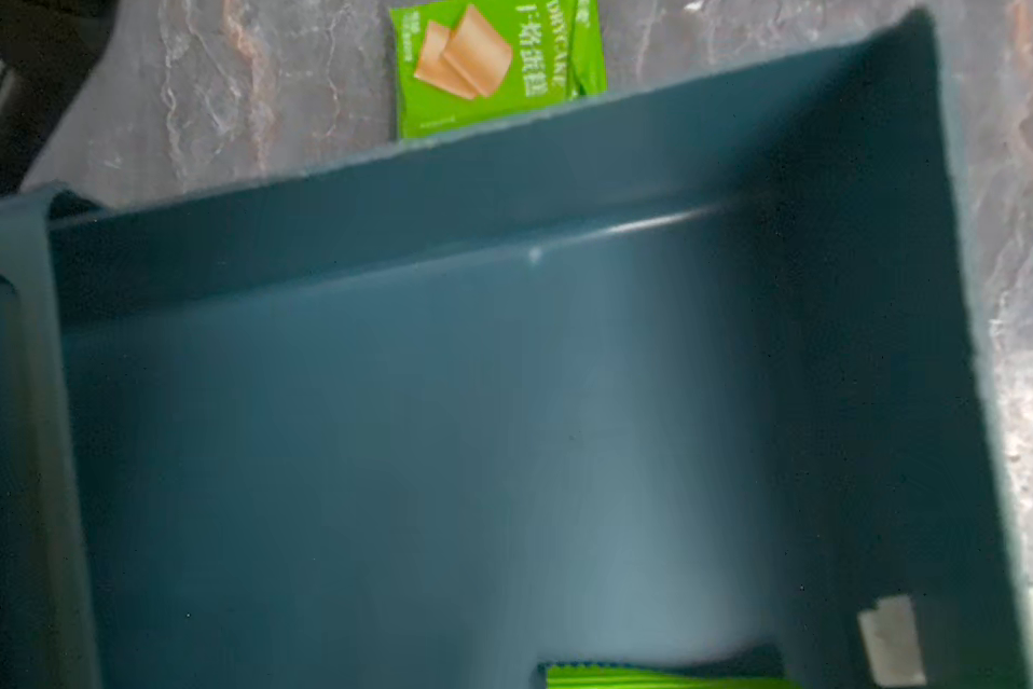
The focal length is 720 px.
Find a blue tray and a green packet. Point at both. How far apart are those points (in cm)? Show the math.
Blue tray: pixel (436, 416), depth ≈ 17.9 cm
Green packet: pixel (500, 52), depth ≈ 24.2 cm
Offset in the image plane ≈ 11.7 cm
Depth offset = 24.2 - 17.9 = 6.3 cm
Straight-line distance = √(offset in the image plane² + depth offset²) = √(11.7² + 6.3²) = 13.3 cm
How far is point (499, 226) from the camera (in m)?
0.169
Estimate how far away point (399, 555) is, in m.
0.180
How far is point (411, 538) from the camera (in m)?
0.179
